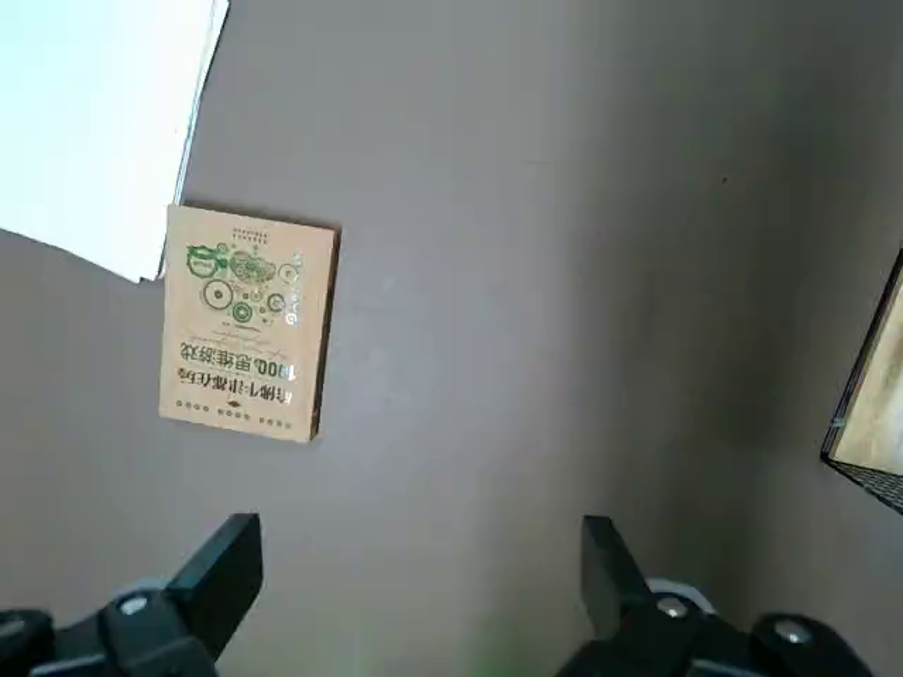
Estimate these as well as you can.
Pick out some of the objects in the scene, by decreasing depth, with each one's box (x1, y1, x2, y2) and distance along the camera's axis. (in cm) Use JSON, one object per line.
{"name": "tan book", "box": [159, 206, 337, 441], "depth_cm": 56.4}
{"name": "white paper stack", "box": [0, 0, 229, 282], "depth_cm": 54.9}

